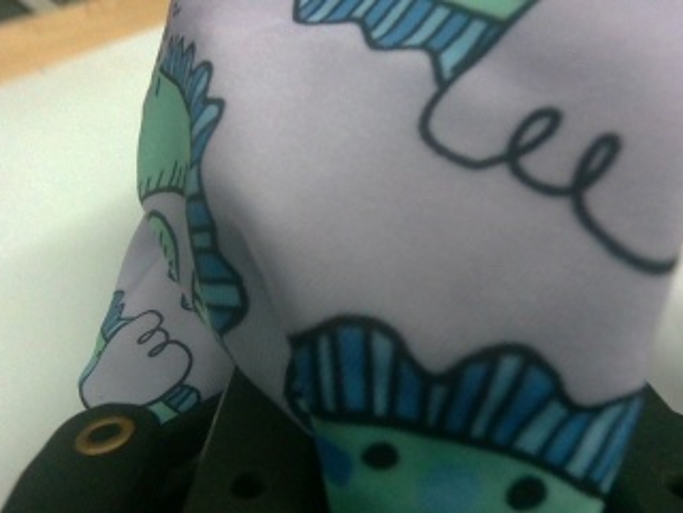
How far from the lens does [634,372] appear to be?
0.049m

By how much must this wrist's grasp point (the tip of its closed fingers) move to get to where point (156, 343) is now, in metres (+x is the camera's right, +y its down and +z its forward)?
(-0.064, 0.016, 0.014)

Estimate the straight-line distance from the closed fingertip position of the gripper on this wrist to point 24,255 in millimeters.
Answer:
214

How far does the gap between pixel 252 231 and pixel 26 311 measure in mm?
211

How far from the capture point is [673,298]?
0.922 feet

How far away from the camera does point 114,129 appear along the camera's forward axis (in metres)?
0.301

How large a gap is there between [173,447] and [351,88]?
0.201ft

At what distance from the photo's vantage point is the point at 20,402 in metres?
0.197

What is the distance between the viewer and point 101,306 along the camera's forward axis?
227mm

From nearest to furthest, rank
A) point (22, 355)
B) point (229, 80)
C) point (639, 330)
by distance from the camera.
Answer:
point (639, 330), point (229, 80), point (22, 355)

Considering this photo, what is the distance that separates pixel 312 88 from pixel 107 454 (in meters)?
0.058

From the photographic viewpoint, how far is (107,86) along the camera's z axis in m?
0.324

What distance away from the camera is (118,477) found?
0.203 ft

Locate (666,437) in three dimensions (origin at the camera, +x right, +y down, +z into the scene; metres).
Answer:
(0.046, 0.026, 0.064)

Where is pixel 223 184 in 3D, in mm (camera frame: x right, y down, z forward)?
(-16, -10, 64)

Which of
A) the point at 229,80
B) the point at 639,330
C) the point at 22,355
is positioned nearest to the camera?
the point at 639,330

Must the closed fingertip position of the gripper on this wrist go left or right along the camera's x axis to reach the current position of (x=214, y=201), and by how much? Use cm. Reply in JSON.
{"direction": "left", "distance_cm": 3.2}

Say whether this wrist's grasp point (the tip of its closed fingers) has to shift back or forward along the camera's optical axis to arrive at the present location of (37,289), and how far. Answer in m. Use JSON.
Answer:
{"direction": "forward", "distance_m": 0.115}

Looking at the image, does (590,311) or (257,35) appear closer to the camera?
(590,311)

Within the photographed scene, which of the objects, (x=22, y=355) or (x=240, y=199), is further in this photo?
(x=22, y=355)

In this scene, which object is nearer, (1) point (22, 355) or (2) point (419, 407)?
(2) point (419, 407)

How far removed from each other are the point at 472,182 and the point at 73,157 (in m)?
0.293

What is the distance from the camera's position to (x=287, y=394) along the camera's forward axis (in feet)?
0.234

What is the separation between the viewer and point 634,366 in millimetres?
48

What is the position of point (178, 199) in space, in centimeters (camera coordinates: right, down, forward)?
(-3.3, -1.1, 9.5)

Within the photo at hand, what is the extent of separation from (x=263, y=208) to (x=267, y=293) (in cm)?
1.2
